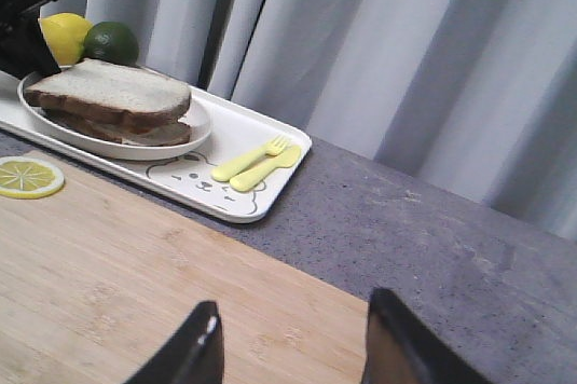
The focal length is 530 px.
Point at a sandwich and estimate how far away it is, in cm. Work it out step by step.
Position in the image: (106, 101)
Opposite edges: (29, 86), (183, 116)
Size in the image = √((183 - 29)² + (116 - 86)²) = 157 px
Physical size ≈ 14.6 cm
Distance = focal length × physical size / size in the image = 530 × 14.6 / 157 = 49.3 cm
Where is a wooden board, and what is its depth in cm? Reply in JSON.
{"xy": [70, 283], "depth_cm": 34.3}
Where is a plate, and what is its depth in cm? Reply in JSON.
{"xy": [197, 118], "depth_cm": 64.3}
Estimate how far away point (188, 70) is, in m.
0.773
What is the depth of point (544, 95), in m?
0.651
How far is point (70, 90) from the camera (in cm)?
51.8
